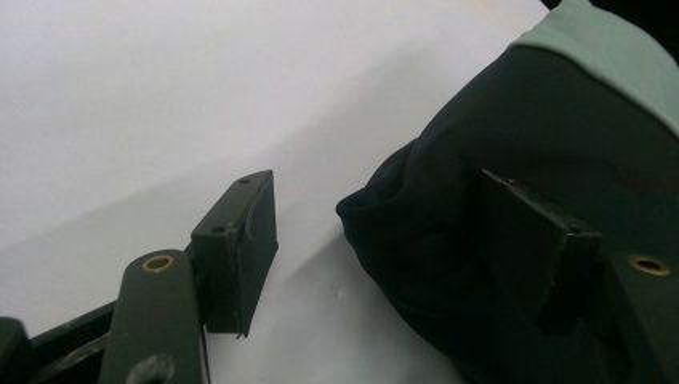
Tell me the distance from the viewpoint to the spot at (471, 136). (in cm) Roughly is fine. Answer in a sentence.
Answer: The spot at (471, 136) appears at a camera distance of 11 cm.
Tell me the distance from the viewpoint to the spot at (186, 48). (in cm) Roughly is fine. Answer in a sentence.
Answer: The spot at (186, 48) appears at a camera distance of 15 cm.
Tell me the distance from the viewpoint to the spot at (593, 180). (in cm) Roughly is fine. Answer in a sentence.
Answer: The spot at (593, 180) appears at a camera distance of 10 cm.
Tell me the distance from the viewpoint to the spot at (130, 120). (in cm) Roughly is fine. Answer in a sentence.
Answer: The spot at (130, 120) appears at a camera distance of 12 cm.
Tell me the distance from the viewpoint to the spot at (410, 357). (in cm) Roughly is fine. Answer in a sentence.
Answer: The spot at (410, 357) appears at a camera distance of 12 cm.
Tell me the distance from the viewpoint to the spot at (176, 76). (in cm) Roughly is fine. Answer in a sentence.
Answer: The spot at (176, 76) appears at a camera distance of 14 cm.
